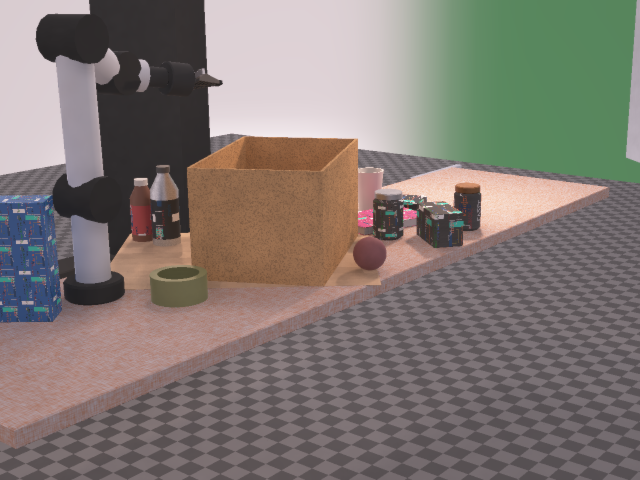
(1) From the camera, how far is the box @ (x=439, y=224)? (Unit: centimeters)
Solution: 206
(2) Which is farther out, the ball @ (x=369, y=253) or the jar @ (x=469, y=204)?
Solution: jar
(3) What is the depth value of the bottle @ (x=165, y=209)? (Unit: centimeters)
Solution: 209
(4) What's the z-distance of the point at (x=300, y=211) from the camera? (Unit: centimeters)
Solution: 179
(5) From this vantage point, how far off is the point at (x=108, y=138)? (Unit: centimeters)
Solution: 339
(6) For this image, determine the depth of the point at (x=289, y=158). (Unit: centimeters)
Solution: 216
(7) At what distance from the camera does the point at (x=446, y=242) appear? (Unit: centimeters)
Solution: 208
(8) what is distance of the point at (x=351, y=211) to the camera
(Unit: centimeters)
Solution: 209
